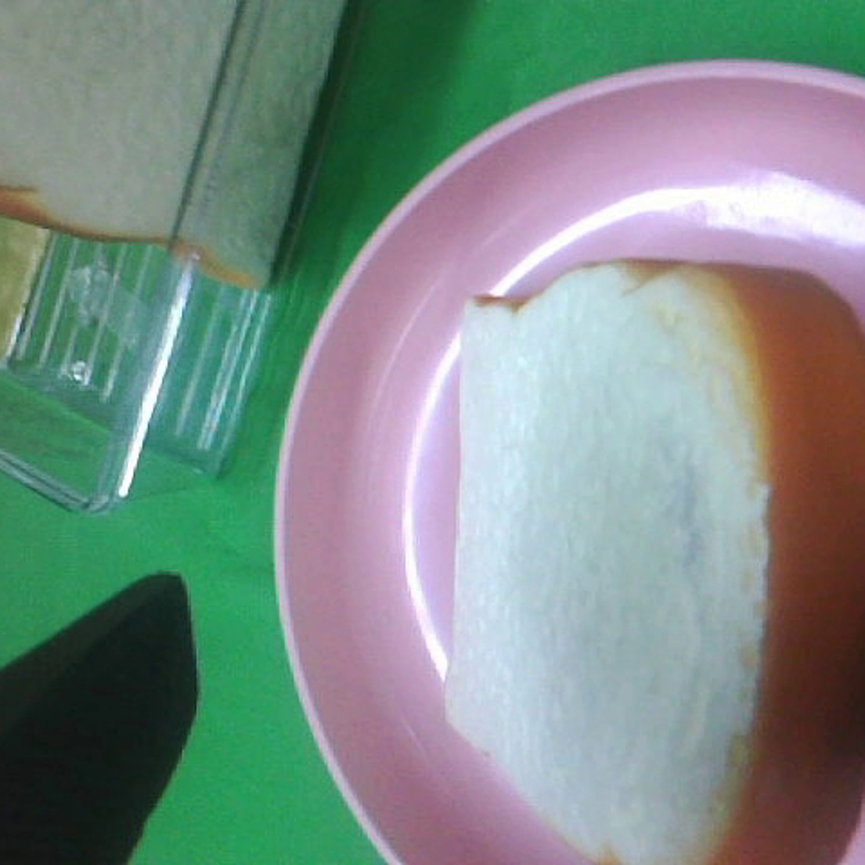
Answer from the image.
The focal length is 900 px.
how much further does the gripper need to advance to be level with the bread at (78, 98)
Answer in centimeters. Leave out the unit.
10.1

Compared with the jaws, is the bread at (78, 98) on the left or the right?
left

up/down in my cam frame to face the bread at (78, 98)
up

